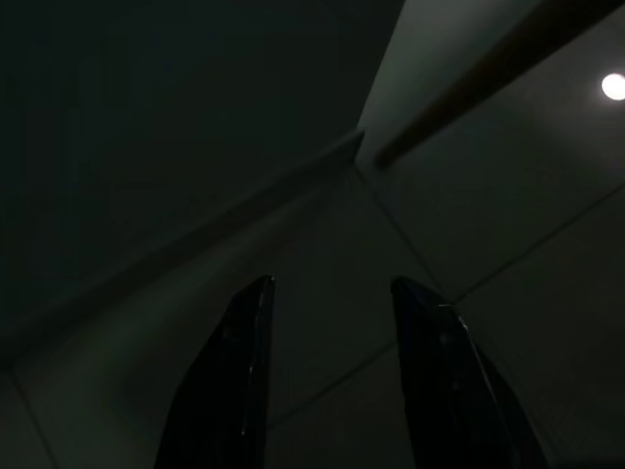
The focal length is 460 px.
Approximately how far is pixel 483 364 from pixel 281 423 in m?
0.592

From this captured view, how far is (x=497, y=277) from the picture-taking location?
0.704 meters

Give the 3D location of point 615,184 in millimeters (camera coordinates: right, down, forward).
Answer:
(511, -85, 784)

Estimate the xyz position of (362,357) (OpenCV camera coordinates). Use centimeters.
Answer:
(7.0, 17.3, 64.6)

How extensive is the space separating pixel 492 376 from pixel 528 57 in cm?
32.8

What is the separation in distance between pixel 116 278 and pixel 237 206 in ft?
0.612

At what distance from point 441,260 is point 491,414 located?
64.8cm

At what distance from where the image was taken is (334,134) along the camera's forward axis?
0.610 metres

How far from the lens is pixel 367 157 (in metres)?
0.723

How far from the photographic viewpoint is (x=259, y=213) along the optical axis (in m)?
0.677

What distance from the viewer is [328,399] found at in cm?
62.6

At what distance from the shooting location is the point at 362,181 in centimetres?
71.4

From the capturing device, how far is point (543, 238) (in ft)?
2.429

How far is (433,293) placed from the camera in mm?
95

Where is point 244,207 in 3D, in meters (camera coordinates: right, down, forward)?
(-0.094, -0.037, 0.638)

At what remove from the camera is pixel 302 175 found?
25.92 inches

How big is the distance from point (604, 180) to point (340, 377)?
0.559 m
